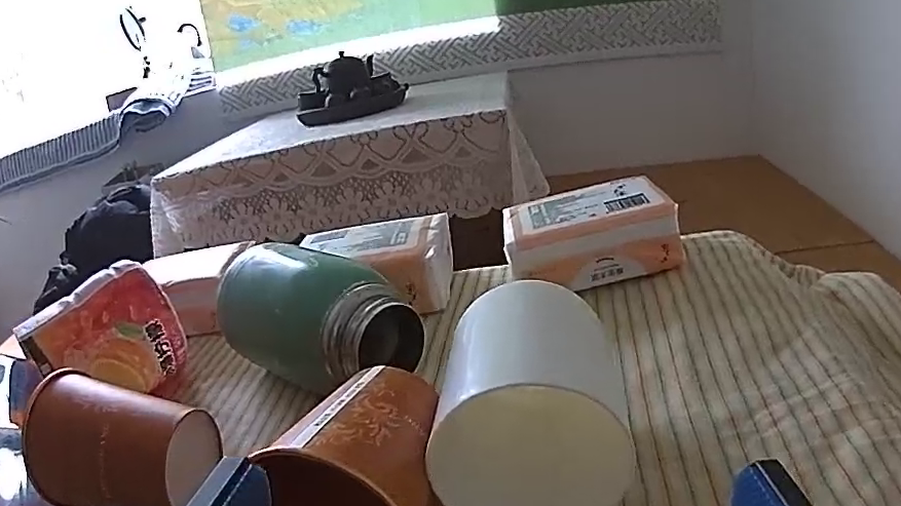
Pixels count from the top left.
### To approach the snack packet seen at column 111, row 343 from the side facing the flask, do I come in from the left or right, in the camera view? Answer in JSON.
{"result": "right"}

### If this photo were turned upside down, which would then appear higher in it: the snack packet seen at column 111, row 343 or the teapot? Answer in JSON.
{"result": "the snack packet"}

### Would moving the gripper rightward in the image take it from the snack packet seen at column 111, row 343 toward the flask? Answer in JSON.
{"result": "yes"}

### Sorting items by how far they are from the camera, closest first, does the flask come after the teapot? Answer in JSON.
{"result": "no"}

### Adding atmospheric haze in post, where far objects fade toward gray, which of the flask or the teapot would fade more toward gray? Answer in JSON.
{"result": "the teapot"}

